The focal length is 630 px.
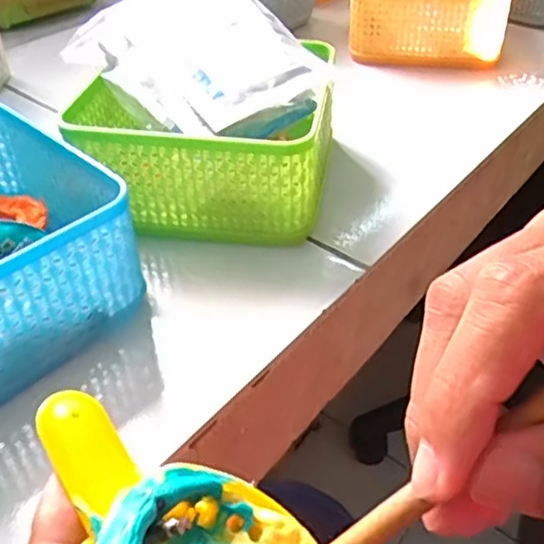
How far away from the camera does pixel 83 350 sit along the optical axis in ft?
0.949

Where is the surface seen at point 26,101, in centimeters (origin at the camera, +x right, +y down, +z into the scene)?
(-17.8, -12.5, 47.2)

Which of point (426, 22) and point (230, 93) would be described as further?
point (426, 22)

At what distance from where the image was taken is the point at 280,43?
357 mm

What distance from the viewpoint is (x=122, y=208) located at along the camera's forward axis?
0.885ft

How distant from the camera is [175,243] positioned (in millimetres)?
344

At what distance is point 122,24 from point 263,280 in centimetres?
16.8

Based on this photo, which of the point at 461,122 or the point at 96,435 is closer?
the point at 96,435

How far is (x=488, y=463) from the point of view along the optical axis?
12.6cm

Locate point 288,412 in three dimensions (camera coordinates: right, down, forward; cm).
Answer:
(0.9, 6.9, 32.3)

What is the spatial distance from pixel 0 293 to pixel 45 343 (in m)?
0.035

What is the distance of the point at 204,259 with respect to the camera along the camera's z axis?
34.0 cm

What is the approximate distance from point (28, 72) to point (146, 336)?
0.938ft

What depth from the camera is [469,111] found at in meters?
0.509

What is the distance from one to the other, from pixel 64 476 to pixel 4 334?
0.088 meters

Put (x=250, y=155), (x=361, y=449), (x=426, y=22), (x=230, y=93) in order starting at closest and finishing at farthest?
1. (x=250, y=155)
2. (x=230, y=93)
3. (x=426, y=22)
4. (x=361, y=449)

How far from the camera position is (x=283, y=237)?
0.334 meters

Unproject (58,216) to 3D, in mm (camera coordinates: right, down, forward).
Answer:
(-111, -30, 345)

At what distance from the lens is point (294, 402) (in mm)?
323

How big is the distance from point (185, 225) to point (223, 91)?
74 millimetres

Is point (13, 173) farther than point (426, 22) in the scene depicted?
No

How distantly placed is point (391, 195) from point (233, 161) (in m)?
0.308

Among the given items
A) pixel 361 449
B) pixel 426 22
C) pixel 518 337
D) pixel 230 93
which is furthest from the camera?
pixel 361 449
